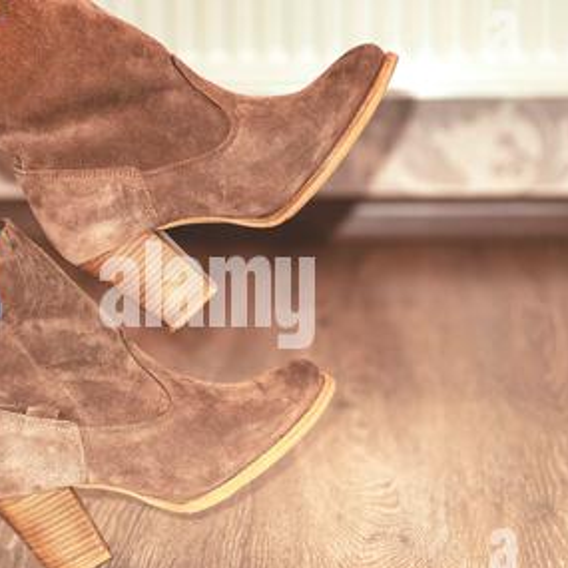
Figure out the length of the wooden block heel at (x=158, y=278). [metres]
About 0.07 metres.
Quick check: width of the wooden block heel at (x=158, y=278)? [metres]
About 0.05 metres.
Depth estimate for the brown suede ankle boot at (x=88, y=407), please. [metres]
About 1.52 metres.
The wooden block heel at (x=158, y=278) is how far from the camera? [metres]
About 1.49 metres.
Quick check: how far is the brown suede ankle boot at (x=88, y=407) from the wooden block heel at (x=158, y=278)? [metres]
About 0.10 metres.
